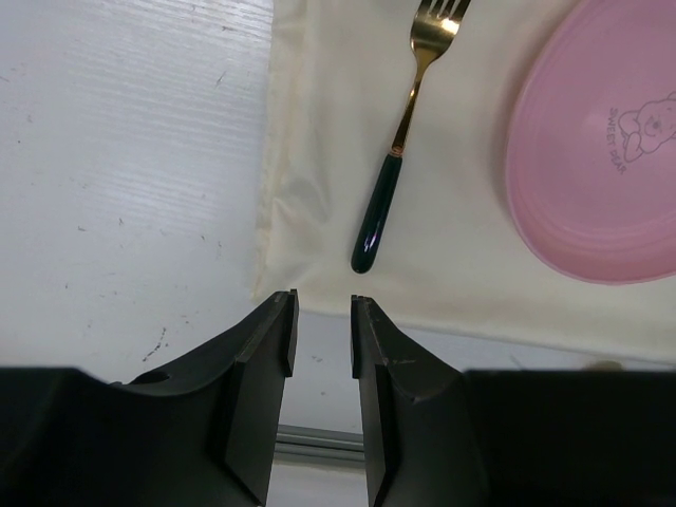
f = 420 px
Looking at this photo, what's the depth of the placemat seen at (x=317, y=127)? Don't use digits. -> twenty-four centimetres
What's farther from the viewpoint: the spot at pixel (x=4, y=354) or the spot at pixel (x=188, y=376)? -> the spot at pixel (x=4, y=354)
Would you say the spot at pixel (x=582, y=258) or the spot at pixel (x=562, y=130) is farther from the camera? -> the spot at pixel (x=582, y=258)
If I drew a straight line from the spot at pixel (x=156, y=312) to the placemat seen at (x=317, y=127), how long would it be? Don't use digits. -> eighteen centimetres
How much distance separates the camera from the spot at pixel (x=156, y=312)? Don't use digits. -> thirty centimetres
What's the distance to the spot at pixel (x=45, y=34) from the camera position? Don't use digits. -> twenty-one centimetres
